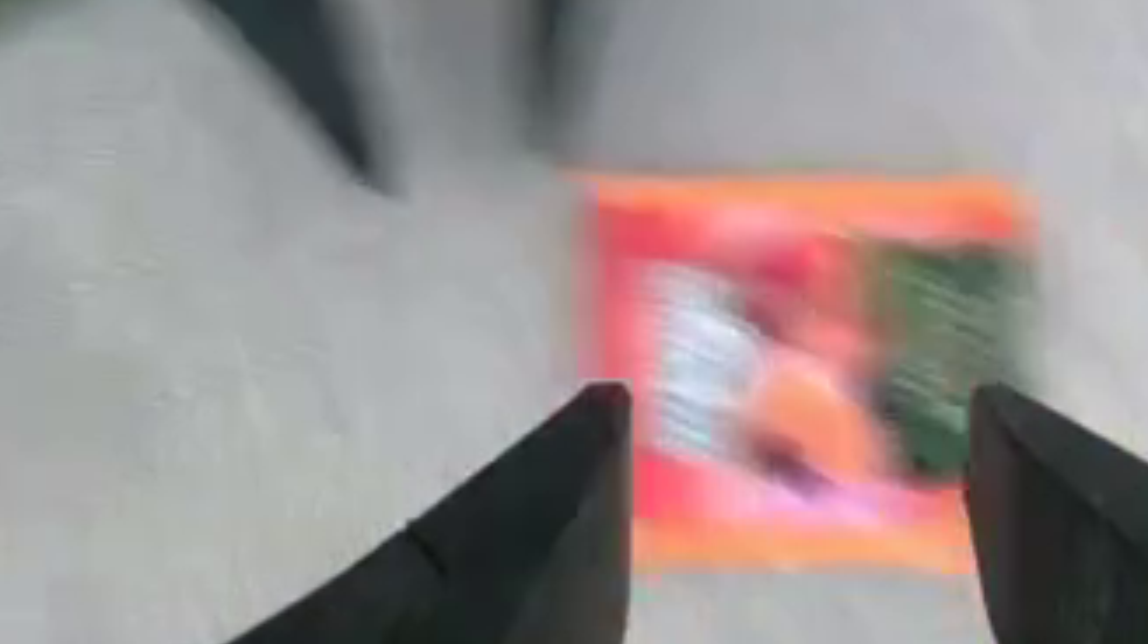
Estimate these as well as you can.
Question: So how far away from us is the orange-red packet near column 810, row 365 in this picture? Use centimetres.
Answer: ~19.8 centimetres

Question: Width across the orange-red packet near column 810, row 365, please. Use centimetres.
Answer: ~7.2 centimetres

